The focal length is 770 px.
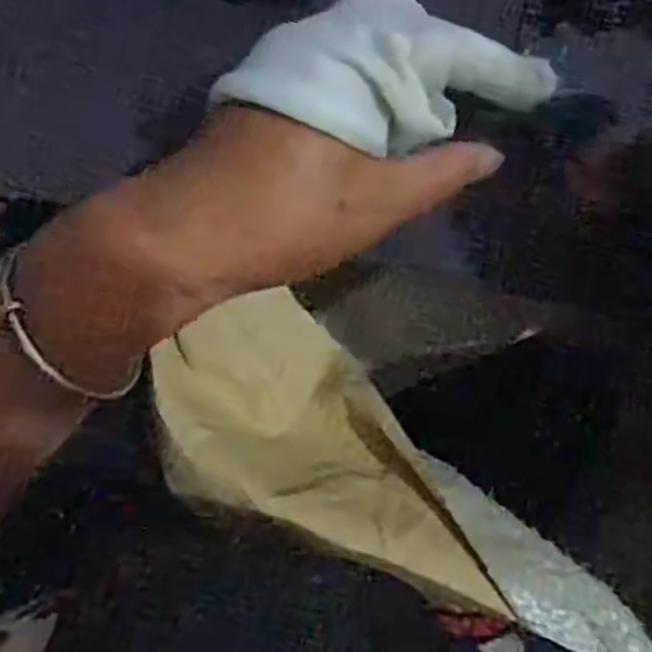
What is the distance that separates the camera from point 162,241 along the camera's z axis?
0.24 m

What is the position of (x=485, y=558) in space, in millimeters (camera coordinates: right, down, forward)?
(68, 94, 328)

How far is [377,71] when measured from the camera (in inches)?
8.67

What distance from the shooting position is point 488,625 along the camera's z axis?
25.5 cm

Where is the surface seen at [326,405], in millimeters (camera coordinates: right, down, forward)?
(3, 38, 409)

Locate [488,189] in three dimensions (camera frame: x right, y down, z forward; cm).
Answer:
(7.9, -6.7, 35.3)

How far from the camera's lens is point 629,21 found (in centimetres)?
29.3

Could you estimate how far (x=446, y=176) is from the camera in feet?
0.83

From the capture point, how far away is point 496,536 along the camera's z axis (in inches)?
13.23

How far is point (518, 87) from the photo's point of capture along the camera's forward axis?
0.830 feet

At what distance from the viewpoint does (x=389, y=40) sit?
8.76 inches

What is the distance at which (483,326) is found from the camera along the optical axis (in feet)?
1.19
